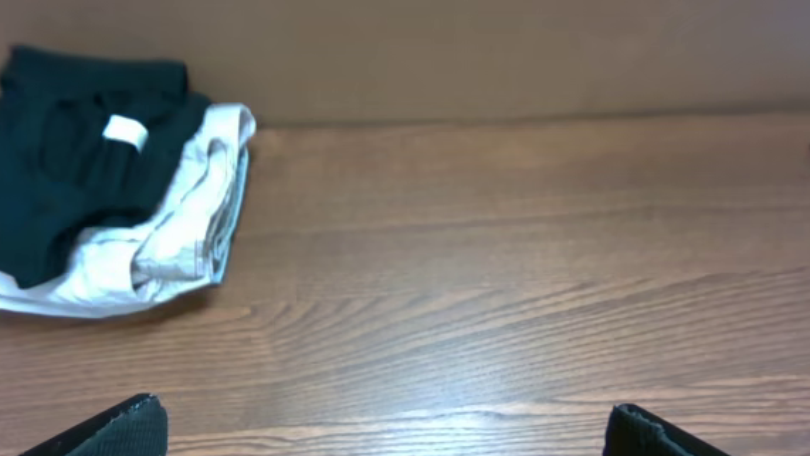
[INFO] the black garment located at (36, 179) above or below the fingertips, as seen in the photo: above
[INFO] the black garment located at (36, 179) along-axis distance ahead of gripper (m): 0.293
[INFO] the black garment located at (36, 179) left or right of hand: left
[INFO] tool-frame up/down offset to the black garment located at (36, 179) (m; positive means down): 0.036
